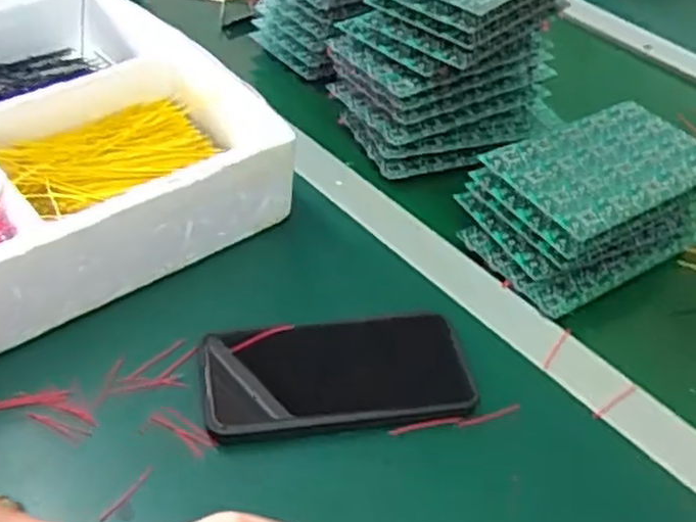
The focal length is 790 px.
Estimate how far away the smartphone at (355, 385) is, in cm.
49.4
